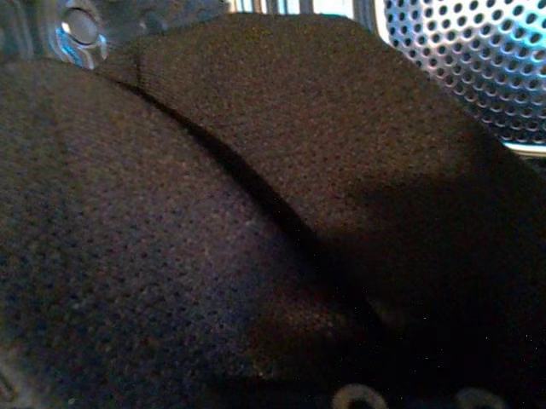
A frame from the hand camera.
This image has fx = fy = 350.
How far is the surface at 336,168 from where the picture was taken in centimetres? 6.6
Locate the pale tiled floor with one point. pale tiled floor not visible
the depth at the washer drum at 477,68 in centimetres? 35.7
